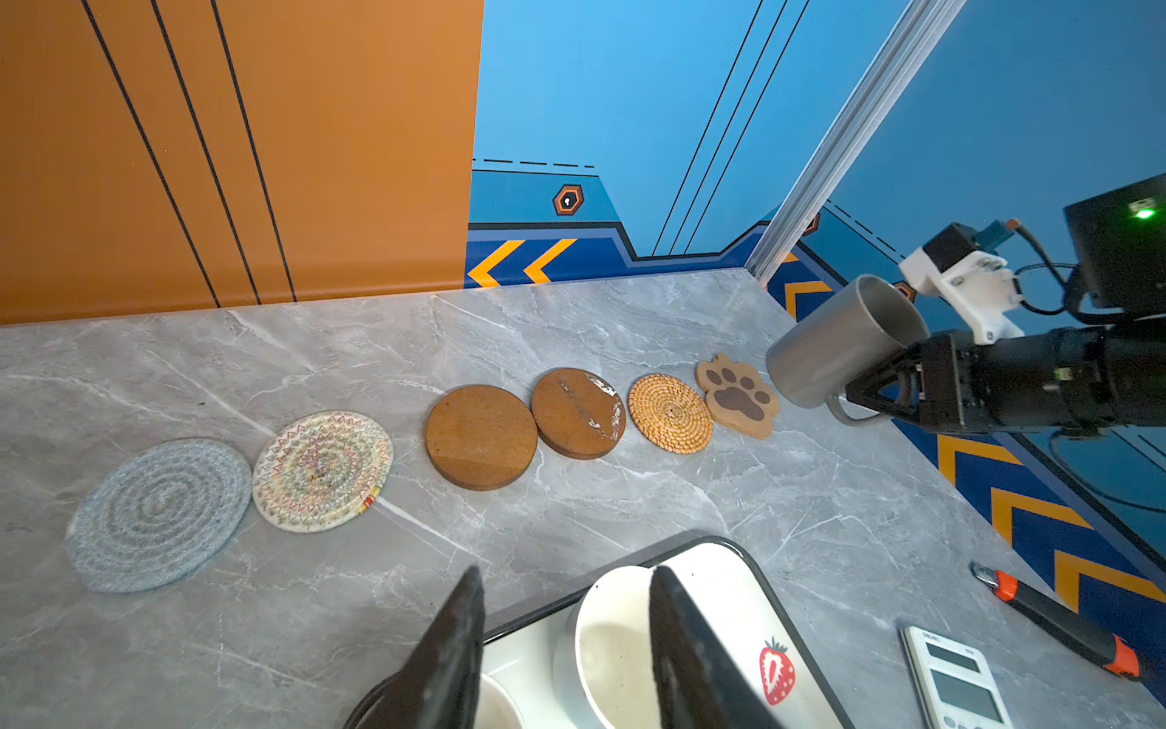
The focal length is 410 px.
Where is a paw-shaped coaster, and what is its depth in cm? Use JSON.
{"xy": [743, 401], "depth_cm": 53.8}
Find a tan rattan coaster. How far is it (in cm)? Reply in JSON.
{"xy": [665, 406], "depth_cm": 50.0}
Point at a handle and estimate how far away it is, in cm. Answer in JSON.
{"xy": [1054, 616], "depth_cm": 43.4}
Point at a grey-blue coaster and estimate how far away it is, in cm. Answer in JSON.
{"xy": [160, 517], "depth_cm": 30.2}
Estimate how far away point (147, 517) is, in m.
0.301
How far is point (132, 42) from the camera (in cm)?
29.9
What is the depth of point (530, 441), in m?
0.413
